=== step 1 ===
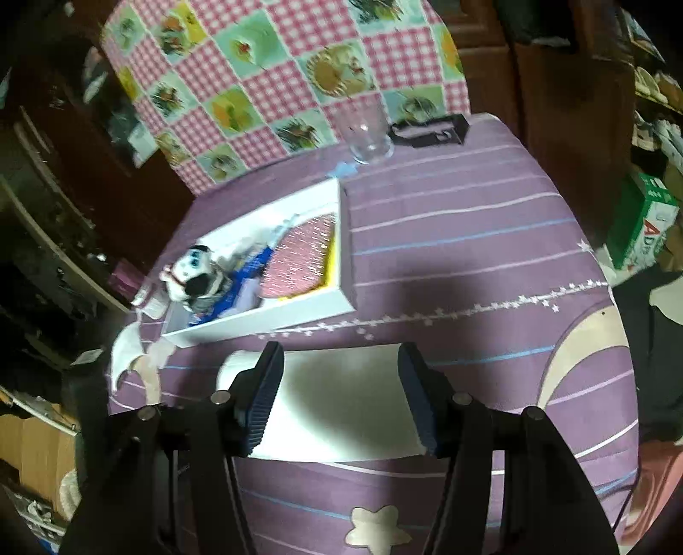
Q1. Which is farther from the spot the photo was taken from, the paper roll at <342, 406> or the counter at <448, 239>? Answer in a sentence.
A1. Comparing the counter at <448, 239> and the paper roll at <342, 406>, the more distant object is the counter.

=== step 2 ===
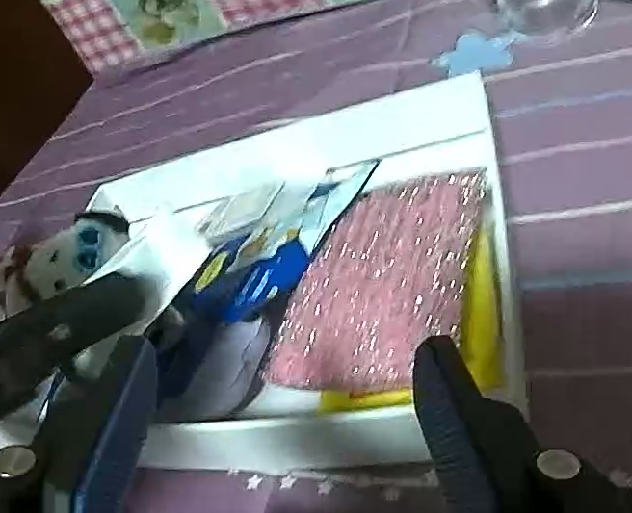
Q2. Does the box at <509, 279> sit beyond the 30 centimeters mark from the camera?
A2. no

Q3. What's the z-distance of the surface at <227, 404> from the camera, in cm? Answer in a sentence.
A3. Seen from the camera, the surface at <227, 404> lies at a depth of 23.6 centimeters.

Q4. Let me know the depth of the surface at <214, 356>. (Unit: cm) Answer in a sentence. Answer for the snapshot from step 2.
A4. The surface at <214, 356> is at a depth of 25.2 centimeters.

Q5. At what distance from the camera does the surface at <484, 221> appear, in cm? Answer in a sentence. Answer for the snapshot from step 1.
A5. Along the camera's viewing axis, the surface at <484, 221> is 24.5 centimeters out.

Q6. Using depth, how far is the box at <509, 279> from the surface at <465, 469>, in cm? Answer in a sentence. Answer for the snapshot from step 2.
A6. The distance from the box at <509, 279> to the surface at <465, 469> is 11.8 centimeters.

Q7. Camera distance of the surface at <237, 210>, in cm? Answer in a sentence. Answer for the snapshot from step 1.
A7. The z-distance from the camera to the surface at <237, 210> is 52.3 centimeters.

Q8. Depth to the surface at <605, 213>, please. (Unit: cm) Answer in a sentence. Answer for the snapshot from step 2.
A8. The picture puts the surface at <605, 213> at a depth of 24.5 centimeters.

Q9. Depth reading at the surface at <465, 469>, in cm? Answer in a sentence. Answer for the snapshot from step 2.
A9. The surface at <465, 469> sits 8.7 centimeters from the camera.

